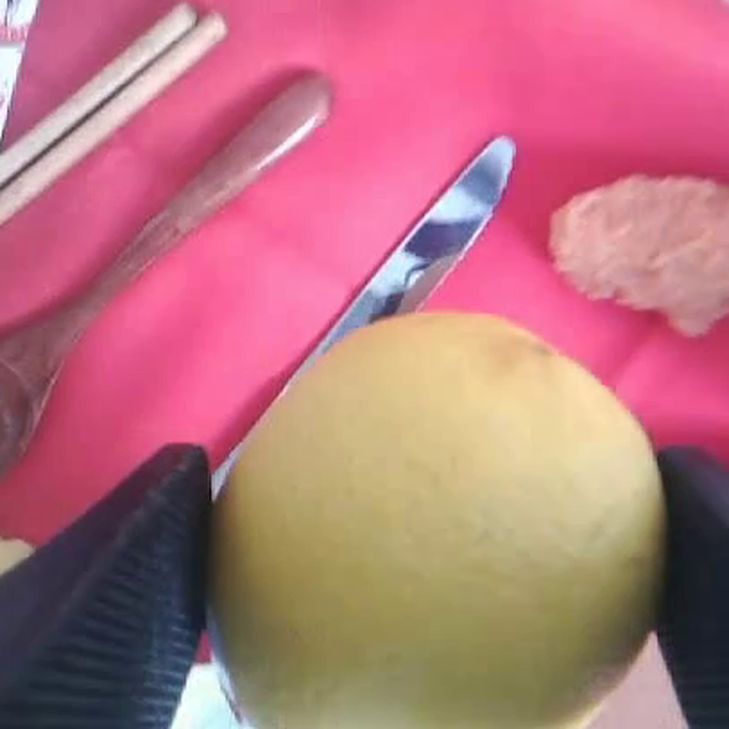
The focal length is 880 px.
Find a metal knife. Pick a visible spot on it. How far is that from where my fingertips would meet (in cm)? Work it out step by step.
Where the fingertips would meet: at (437, 512), depth ~ 12.0 cm
Metal knife: at (448, 228), depth ~ 26.4 cm
Ahead = object depth - fingertip depth = 26.4 - 12.0 = 14.4 cm
Right of the fingertips ~ 0.5 cm
Down from the fingertips ~ -4.4 cm
Distance = sqrt(ahead**2 + right**2 + down**2) = sqrt(14.4**2 + 0.5**2 + (-4.4)**2) = 15.1 cm
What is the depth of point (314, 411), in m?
0.105
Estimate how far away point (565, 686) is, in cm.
9.2
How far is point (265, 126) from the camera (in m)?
0.262
